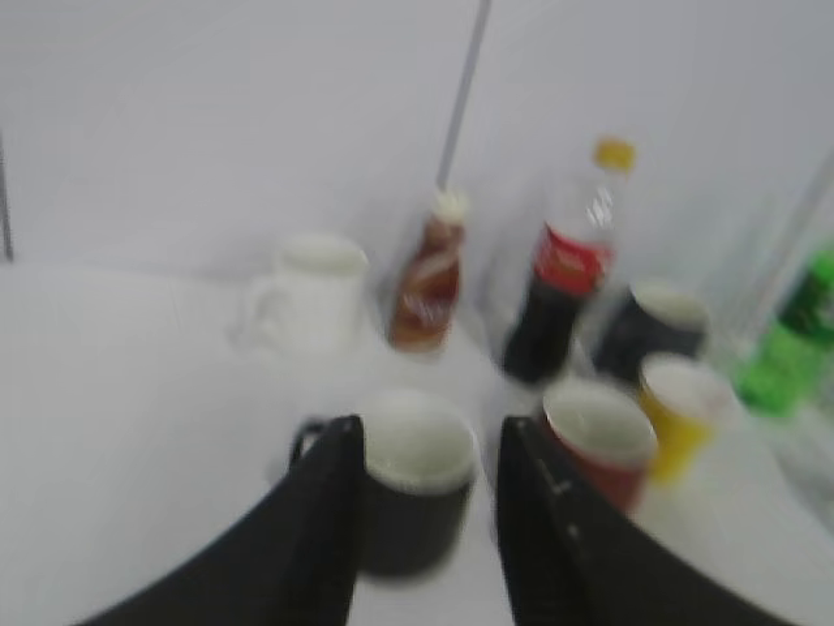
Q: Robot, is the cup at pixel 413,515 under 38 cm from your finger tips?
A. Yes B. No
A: A
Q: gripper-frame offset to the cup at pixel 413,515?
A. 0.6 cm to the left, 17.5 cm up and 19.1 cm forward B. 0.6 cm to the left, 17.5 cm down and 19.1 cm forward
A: B
